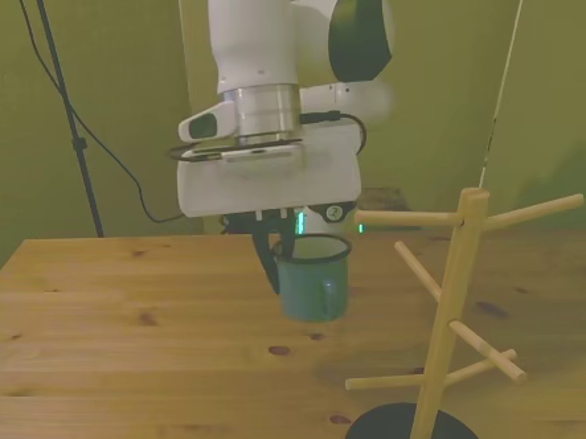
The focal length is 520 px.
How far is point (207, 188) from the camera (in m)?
0.570
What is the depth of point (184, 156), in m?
0.557
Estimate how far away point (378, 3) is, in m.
0.537
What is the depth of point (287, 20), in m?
0.516
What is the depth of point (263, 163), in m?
0.559
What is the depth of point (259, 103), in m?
0.517
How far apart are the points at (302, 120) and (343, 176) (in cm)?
7.4
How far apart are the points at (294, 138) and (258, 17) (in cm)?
12.0
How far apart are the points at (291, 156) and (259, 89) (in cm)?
7.9
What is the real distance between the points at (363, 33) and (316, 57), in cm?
5.4
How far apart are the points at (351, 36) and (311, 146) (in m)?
0.118
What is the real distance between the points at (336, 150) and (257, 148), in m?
0.084
